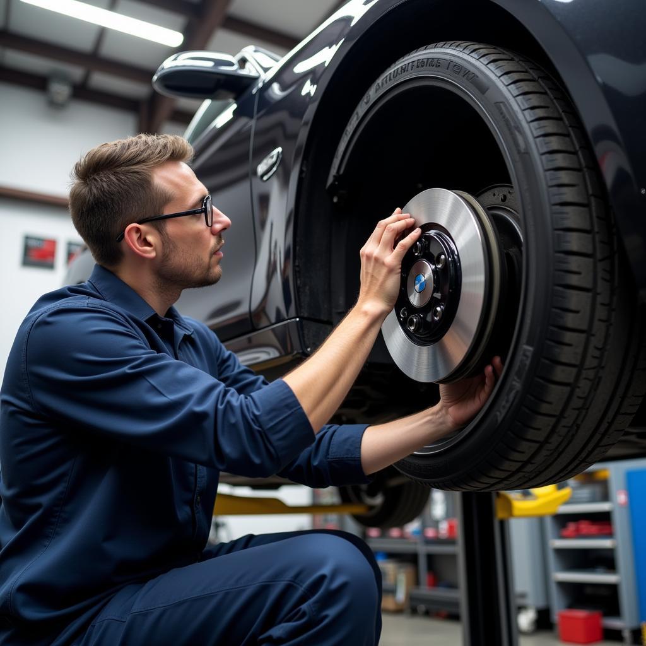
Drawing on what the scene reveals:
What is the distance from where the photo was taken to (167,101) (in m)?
6.26

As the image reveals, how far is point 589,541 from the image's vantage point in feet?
13.4

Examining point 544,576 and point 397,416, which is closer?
point 397,416

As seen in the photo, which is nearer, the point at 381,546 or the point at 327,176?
the point at 327,176

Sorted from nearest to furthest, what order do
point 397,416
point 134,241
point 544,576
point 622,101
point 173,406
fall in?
point 622,101 → point 173,406 → point 134,241 → point 397,416 → point 544,576

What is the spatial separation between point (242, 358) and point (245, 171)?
384 millimetres

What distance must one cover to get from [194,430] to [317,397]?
161 mm

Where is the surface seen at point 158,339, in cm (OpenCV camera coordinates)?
(-26, 3, 105)

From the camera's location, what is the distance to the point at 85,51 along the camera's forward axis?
6.13m

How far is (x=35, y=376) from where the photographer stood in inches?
36.0

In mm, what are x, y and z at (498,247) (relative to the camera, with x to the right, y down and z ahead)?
(215, -92, 826)

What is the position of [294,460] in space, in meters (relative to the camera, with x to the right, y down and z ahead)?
(-0.05, 0.23, 1.12)

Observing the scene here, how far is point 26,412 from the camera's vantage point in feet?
3.06

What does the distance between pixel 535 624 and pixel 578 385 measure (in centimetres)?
422

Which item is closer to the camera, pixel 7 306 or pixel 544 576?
pixel 544 576

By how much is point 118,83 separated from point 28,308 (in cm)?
241

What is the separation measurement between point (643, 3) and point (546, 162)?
0.57 ft

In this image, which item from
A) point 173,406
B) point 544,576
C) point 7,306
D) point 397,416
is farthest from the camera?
point 7,306

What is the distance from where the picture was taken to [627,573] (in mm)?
3854

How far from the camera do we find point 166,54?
6.08m

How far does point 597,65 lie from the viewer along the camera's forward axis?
668 millimetres

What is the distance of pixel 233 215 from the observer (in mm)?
1420

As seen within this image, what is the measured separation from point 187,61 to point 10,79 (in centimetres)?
566
